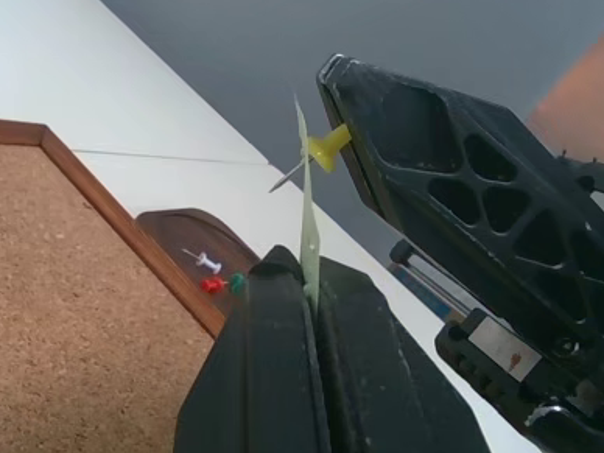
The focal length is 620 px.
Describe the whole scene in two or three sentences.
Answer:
A cork board with a reddish-brown frame lies on a white surface, beside a dark brown dish holding white, red and green pushpins. Black gripper parts reach into view, with a yellow pushpin at the end of one of them. The background beyond the white surface is plain grey.
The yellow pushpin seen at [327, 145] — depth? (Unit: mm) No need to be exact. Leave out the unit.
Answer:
104
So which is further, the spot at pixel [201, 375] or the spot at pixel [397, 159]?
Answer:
spot at pixel [397, 159]
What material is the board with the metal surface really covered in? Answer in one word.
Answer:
Cork
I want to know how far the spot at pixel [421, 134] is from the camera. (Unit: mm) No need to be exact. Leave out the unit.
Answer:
105
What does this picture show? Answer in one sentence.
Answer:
A black gripper with a yellow pushpin at the tip of one finger is near a framed cork board and a dark brown dish of pushpins.
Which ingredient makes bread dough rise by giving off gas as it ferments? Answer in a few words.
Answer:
Yeast, or a sourdough starter
